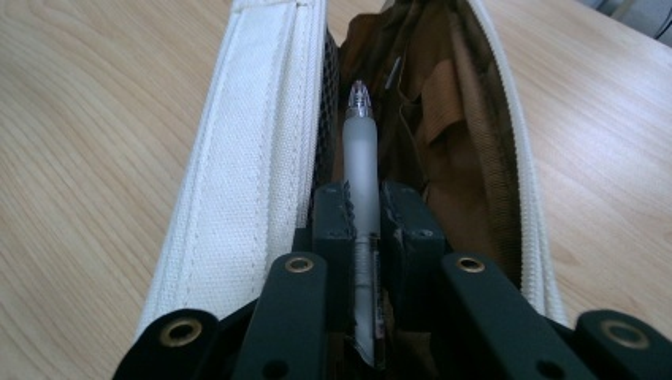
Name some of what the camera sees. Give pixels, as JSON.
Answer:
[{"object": "frosted clear pen", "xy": [360, 149]}]

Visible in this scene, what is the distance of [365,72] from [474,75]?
9.1 centimetres

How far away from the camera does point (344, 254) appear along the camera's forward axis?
0.249 feet

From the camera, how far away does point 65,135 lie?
0.650 ft

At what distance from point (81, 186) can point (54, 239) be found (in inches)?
1.21

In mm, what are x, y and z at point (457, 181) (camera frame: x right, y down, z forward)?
(38, -3, 108)

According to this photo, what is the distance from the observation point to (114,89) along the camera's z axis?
218 millimetres

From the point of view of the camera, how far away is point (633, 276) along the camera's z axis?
7.21 inches

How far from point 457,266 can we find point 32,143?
9.28 inches

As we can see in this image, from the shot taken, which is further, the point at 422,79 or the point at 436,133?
the point at 422,79

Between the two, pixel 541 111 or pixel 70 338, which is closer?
pixel 70 338

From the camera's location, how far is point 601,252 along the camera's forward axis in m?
0.189

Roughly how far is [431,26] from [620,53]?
251 millimetres

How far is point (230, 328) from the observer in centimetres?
6.2

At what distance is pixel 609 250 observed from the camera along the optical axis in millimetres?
189

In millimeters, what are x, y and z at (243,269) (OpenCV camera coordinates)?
(-25, 22, 94)

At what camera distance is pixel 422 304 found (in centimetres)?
7.7

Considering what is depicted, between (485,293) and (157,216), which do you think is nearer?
(485,293)
